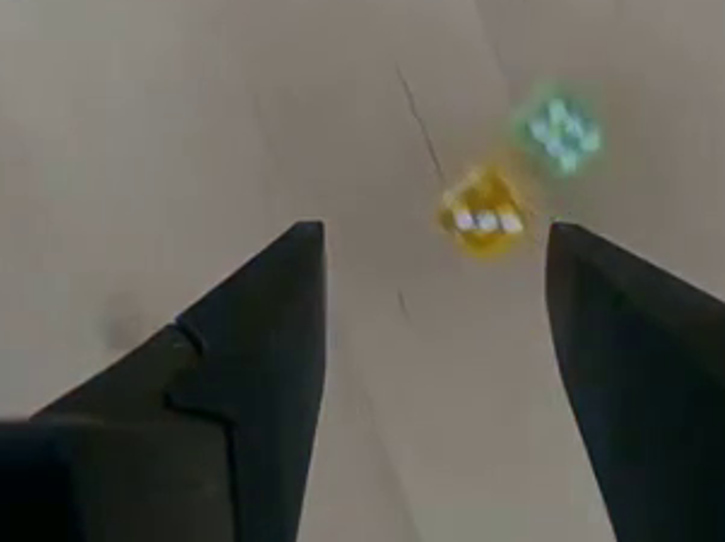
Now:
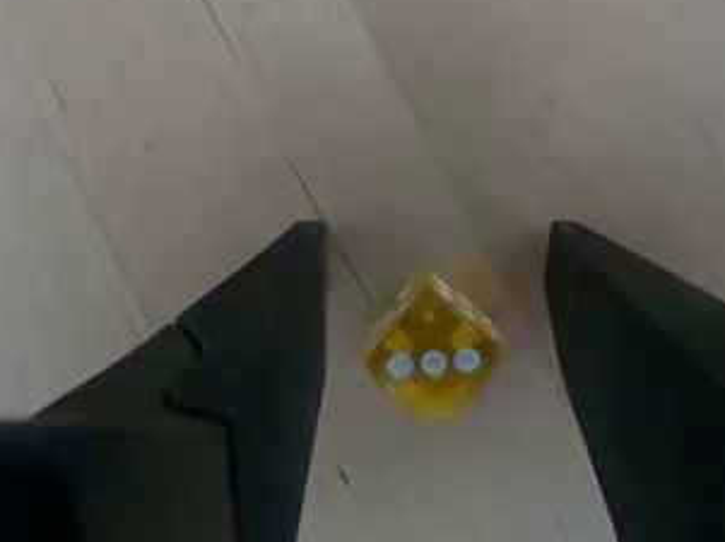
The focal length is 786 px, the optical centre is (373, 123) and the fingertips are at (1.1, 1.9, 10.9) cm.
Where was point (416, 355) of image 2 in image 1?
[475, 215]
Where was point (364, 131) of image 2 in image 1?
[450, 54]
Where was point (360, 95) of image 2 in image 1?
[454, 27]
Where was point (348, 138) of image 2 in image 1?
[438, 58]
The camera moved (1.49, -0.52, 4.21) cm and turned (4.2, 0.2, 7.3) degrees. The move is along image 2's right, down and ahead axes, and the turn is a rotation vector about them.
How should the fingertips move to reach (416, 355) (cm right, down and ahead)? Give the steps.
In image 1: (475, 215)
Lens distortion: small
Corrected for the turn = (475, 215) rotated by (-4.2, -0.2, -7.3) degrees = (488, 260)
Shift in y = 260 − 355 = -95 px
Pixels from centre = 260 − 123 = 137 px
Depth = (focal length × move down − pixels from centre × move ahead) ÷ shift = (786 × (-0.52) − 137 × 4.21) ÷ (-95) = (-408.72 − 576.77) ÷ (-95) = -985.49 ÷ (-95) = 10.4 cm
Right of the camera = (x − centre x) × depth ÷ focal length = (416 − 373) × 10.4 ÷ 786 = 0.6 cm
Down from the camera = (y − centre y) × depth ÷ focal length = (355 − 123) × 10.4 ÷ 786 = 3.1 cm
Offset = (right, down, depth) − fingertips = (0.6, 3.1, 10.4) − (1.1, 1.9, 10.9) = (-0.5, 1.2, -0.5) cm
Is that point where the fingertips would close? yes
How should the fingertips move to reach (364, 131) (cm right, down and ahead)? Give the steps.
In image 1: (450, 54)
Lens distortion: small
Corrected for the turn = (450, 54) rotated by (-4.2, -0.2, -7.3) degrees = (441, 103)
Shift in x = 441 − 364 = 77 px
Pixels from centre = 441 − 373 = 68 px
Depth = (focal length × move right − pixels from centre × move ahead) ÷ shift = (786 × 1.49 − 68 × 4.21) ÷ 77 = (1171.14 − 286.28) ÷ 77 = 884.86 ÷ 77 = 11.5 cm
Right of the camera = (x − centre x) × depth ÷ focal length = (364 − 373) × 11.5 ÷ 786 = -0.1 cm
Down from the camera = (y − centre y) × depth ÷ focal length = (131 − 123) × 11.5 ÷ 786 = 0.1 cm
Offset = (right, down, depth) − fingertips = (-0.1, 0.1, 11.5) − (1.1, 1.9, 10.9) = (-1.2, -1.8, 0.6) cm
Is that point where the fingertips would close? maybe
